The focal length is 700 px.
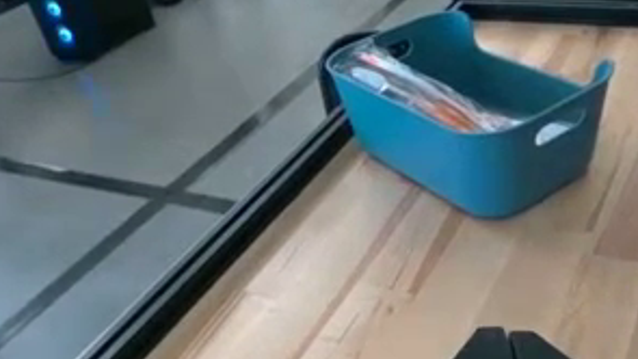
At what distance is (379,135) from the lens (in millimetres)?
548

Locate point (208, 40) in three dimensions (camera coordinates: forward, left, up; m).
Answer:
(3.548, 0.500, 0.652)

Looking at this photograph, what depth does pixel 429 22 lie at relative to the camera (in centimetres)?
61.3

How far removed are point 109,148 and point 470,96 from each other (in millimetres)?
2324

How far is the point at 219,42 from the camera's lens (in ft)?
11.47

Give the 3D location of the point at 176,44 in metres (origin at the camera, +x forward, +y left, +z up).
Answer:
(3.597, 0.657, 0.635)

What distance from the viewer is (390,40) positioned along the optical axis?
1.991ft

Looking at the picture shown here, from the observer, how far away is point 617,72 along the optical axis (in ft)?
2.08

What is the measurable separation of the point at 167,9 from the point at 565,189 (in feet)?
12.42

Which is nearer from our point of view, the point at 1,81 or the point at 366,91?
the point at 366,91

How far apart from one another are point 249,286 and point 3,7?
12.398 feet

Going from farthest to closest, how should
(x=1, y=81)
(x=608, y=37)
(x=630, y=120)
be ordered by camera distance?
(x=1, y=81) → (x=608, y=37) → (x=630, y=120)

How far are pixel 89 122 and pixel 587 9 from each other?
2.56 m

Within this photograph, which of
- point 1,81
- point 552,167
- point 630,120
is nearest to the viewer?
point 552,167

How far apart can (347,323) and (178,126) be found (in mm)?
2456

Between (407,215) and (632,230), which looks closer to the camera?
(632,230)

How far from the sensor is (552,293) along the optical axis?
41.0cm

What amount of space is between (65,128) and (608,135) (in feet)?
8.98

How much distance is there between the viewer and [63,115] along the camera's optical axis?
3.11 m

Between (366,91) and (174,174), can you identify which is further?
(174,174)

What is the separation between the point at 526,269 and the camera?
0.43m

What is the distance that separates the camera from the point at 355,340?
1.364ft

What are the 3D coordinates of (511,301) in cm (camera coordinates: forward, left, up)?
(41.3, -11.8, -7.4)
